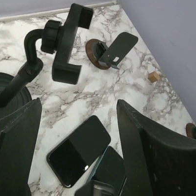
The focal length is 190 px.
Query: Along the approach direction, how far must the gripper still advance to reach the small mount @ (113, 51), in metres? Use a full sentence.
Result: The forward offset of the small mount @ (113, 51) from the gripper's fingertips along the gripper's axis is 0.277 metres.
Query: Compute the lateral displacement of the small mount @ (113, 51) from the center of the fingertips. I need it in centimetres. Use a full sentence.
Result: The left/right gap between the gripper fingers and the small mount @ (113, 51) measures 7.0 centimetres to the right.
